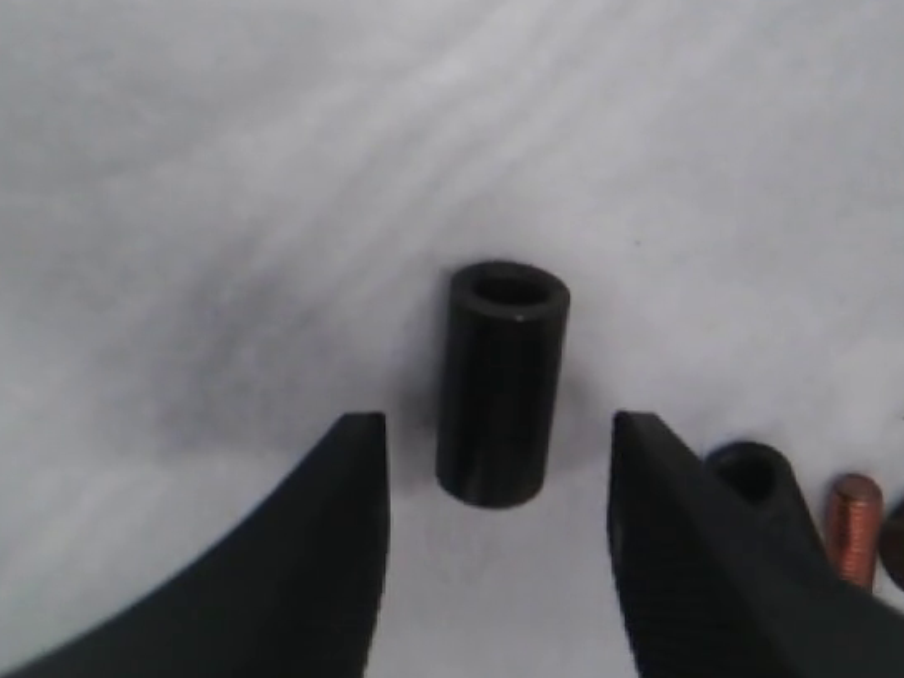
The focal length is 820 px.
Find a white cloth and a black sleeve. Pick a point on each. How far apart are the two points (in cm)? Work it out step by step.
White cloth: at (208, 90), depth ≈ 10.3 cm
Black sleeve: at (504, 381), depth ≈ 11.3 cm
Difference across the image ≈ 5.3 cm
Depth difference = 11.3 − 10.3 = 1.0 cm
Distance = √(difference across the image² + depth difference²) = √(5.3² + 1.0²) = 5.4 cm
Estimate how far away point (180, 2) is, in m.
0.099
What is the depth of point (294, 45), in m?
0.104
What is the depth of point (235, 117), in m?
0.105
